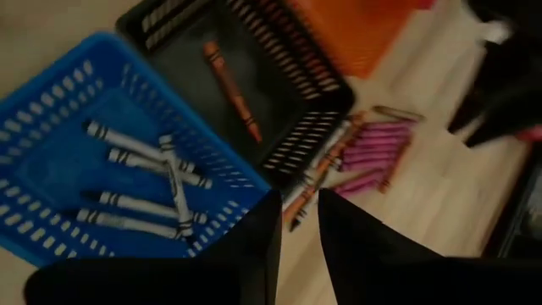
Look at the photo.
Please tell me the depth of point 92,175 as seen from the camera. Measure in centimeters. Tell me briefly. Looking through the camera, point 92,175 is about 18.8 centimeters away.
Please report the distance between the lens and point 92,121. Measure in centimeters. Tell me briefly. Along the camera's viewing axis, point 92,121 is 18.9 centimeters out.
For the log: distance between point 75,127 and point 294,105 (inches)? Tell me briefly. Between point 75,127 and point 294,105, the distance is 7.0 inches.
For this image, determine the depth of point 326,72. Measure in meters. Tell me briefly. Measured from the camera, point 326,72 is 0.232 meters away.
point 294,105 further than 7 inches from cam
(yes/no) yes
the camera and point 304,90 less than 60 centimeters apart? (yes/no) yes
